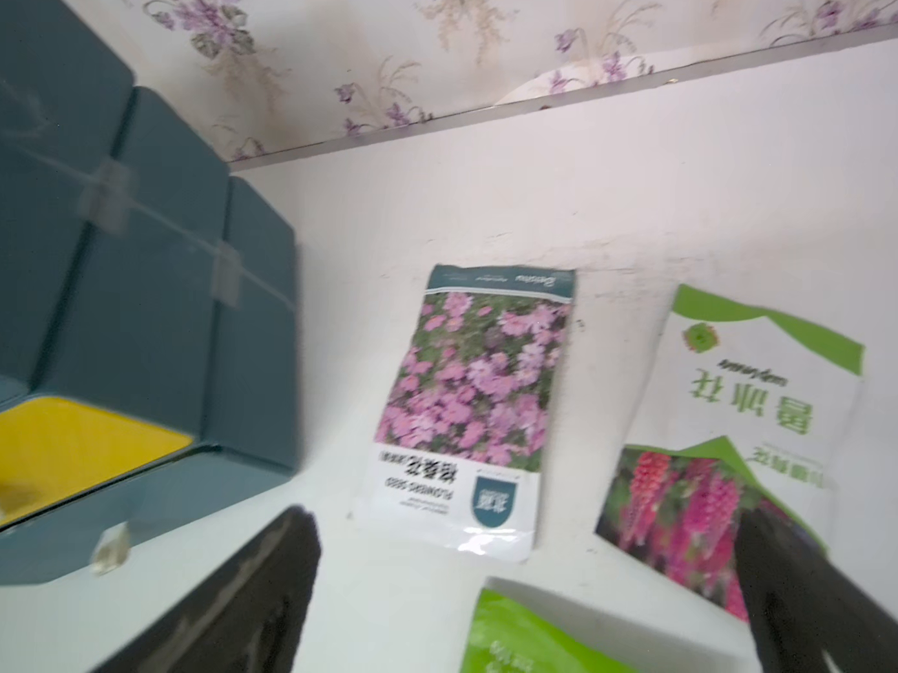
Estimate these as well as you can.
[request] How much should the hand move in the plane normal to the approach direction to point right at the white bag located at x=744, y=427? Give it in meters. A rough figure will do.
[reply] Right: 0.12 meters, down: 0.08 meters.
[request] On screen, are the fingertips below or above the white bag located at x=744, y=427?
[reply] Below.
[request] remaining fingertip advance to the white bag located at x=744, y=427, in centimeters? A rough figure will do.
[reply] 12 centimeters.
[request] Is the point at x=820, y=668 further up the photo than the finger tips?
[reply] No.
